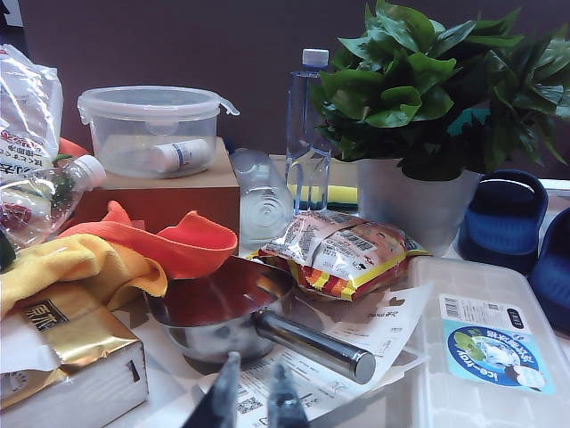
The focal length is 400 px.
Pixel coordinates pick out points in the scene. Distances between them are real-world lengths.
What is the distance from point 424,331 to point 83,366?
0.813 ft

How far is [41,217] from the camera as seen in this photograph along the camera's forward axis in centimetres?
37.7

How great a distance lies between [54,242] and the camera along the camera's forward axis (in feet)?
1.139

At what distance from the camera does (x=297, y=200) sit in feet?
1.817

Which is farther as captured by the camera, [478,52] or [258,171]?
[258,171]

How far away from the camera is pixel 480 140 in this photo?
39.0 centimetres

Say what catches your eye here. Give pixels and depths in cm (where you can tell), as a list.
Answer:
- metal ice scoop [249, 312]
- orange cloth [169, 246]: 37.5 cm

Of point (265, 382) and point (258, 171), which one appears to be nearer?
point (265, 382)

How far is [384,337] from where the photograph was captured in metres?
0.303

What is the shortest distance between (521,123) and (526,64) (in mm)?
49

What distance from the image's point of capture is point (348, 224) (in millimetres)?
419

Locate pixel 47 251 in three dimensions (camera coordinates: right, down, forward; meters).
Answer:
(-0.201, 0.032, 0.337)

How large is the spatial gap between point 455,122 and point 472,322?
7.58 inches

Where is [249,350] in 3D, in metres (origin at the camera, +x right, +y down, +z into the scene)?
(-0.031, 0.106, 0.312)

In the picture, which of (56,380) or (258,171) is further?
(258,171)

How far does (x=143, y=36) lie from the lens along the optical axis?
663 mm

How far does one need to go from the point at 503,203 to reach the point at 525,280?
0.225m

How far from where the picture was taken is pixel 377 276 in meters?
0.359
